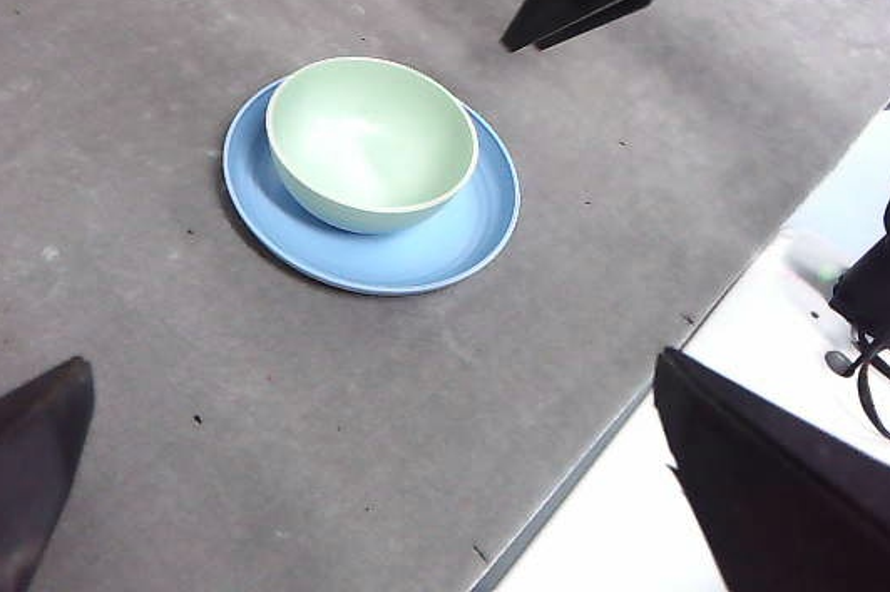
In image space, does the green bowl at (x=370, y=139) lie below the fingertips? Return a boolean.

false

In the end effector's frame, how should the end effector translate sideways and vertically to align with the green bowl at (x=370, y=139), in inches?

0.2 in left, 3.4 in down

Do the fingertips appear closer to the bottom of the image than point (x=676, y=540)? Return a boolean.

false

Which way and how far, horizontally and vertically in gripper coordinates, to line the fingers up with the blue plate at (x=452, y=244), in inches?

1.9 in right, 5.4 in down

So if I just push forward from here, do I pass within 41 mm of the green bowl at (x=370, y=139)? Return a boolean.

false

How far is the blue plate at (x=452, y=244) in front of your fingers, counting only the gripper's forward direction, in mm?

350 mm

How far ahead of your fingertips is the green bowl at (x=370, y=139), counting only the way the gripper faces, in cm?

42.2 cm

